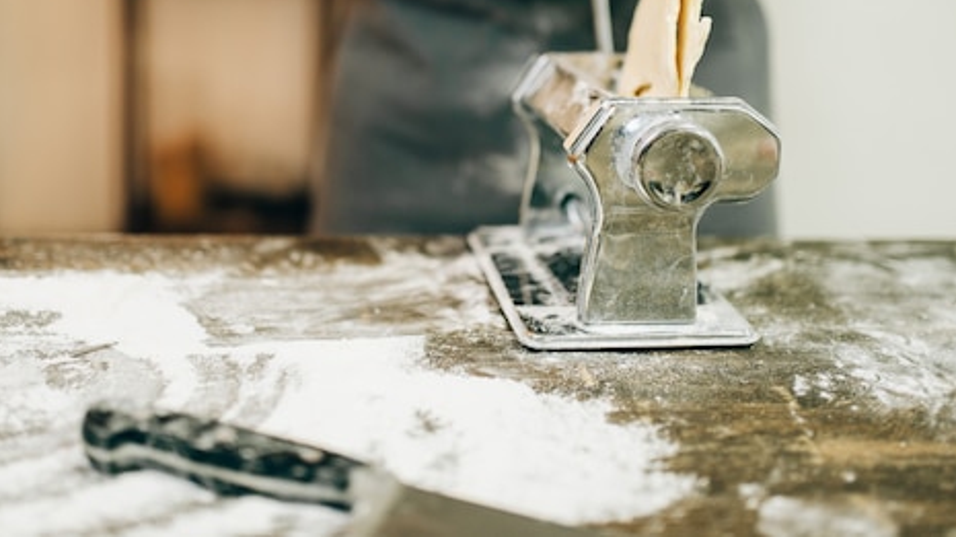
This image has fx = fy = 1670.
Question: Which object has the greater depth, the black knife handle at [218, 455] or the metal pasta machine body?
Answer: The more distant is the metal pasta machine body.

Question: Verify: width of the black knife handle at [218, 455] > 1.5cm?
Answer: Yes

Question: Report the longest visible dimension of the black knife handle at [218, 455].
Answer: I'd put the black knife handle at [218, 455] at 12.4cm.

